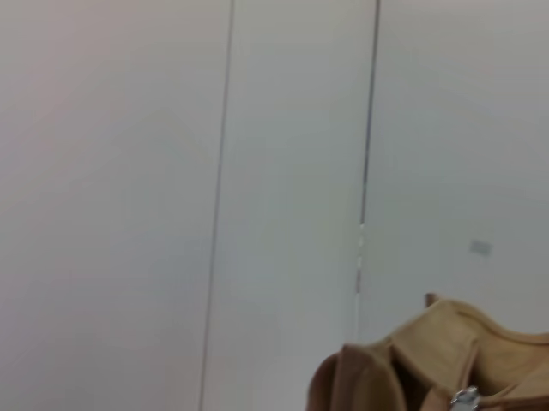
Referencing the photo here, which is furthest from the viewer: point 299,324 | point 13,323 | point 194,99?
point 299,324

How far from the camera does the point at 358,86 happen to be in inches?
36.10

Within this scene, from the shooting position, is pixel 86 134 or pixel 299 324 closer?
pixel 86 134

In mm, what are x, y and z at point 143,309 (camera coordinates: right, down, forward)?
(-126, 103, 527)

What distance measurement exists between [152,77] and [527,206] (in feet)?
1.976

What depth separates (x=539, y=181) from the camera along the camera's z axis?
31.56 inches

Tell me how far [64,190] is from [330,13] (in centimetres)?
54.7

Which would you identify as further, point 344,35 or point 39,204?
point 344,35

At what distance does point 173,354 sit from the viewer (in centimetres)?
56.7

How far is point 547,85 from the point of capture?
79.9 cm

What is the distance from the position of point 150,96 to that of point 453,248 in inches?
22.80

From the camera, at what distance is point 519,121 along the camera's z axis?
0.821 metres

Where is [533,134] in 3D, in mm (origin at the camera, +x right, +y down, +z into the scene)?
(406, -113, 808)

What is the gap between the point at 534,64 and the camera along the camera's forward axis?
2.657ft

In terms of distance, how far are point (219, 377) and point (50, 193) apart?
1.047 ft

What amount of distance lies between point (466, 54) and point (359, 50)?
0.572ft

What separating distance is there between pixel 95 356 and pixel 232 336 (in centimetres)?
20.5

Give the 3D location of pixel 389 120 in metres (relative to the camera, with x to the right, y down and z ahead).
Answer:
(0.218, -0.158, 0.946)

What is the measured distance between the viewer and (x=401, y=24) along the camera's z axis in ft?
3.081

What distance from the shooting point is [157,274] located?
0.541 meters

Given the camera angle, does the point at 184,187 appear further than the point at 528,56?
No

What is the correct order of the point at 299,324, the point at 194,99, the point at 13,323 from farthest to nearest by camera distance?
1. the point at 299,324
2. the point at 194,99
3. the point at 13,323

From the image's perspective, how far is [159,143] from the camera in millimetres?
535
